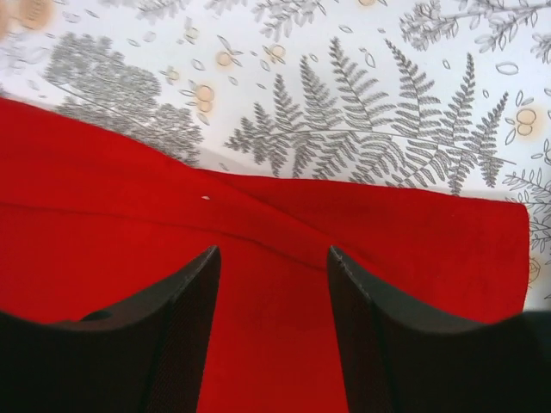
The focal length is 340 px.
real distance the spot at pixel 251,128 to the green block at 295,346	Not found.
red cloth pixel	104,216
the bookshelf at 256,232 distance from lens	Not visible.
